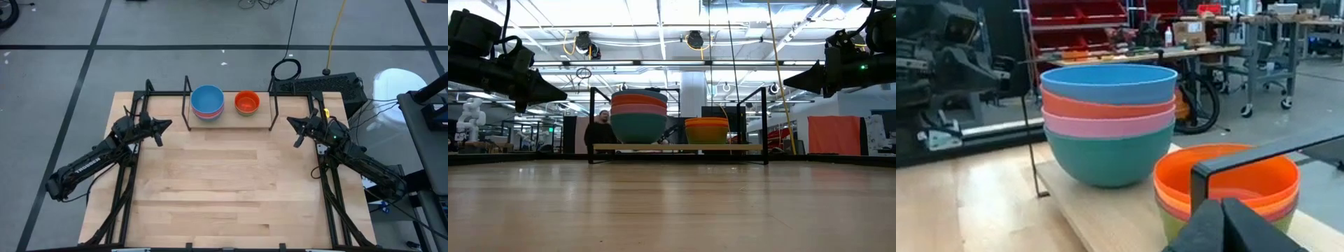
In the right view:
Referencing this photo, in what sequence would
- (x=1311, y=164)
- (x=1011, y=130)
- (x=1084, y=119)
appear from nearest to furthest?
(x=1084, y=119) → (x=1011, y=130) → (x=1311, y=164)

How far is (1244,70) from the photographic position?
3785 millimetres

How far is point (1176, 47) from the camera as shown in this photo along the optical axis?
3.525 m

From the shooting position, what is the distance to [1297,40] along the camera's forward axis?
12.207 ft

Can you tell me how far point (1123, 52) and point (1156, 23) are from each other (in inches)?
19.66

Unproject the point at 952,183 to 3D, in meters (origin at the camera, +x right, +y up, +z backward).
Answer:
(-0.245, -0.087, -0.617)

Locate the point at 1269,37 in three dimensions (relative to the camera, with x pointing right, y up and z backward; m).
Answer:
(1.628, 0.975, -4.101)

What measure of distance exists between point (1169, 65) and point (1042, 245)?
314.9 centimetres

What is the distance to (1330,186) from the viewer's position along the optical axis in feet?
7.114

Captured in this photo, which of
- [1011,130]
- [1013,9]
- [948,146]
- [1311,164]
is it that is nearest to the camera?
[948,146]

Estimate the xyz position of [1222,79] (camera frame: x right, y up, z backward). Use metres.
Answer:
(1.172, 0.536, -4.355)

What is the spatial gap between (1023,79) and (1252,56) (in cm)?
324.1

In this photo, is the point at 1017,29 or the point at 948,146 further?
the point at 1017,29

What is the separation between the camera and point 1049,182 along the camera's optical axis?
1.583ft

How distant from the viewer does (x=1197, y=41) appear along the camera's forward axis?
3.623 meters

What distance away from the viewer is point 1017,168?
661 millimetres

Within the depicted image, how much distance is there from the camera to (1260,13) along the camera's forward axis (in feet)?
11.181

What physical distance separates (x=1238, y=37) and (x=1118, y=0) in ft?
4.876

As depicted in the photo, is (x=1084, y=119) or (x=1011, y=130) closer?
(x=1084, y=119)

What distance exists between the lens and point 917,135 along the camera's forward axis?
709 mm

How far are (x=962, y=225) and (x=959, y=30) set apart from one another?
0.927ft

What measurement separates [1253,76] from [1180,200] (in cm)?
364.6
